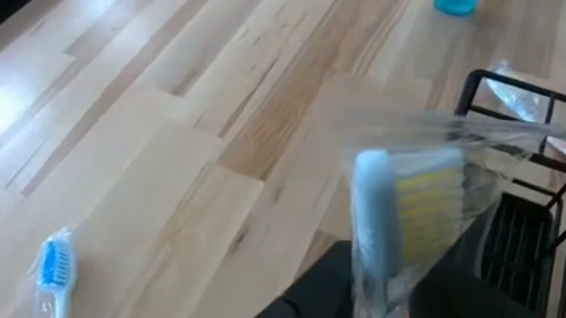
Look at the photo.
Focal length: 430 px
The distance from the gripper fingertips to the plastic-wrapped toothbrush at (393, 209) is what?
Distance is 0.032 m.
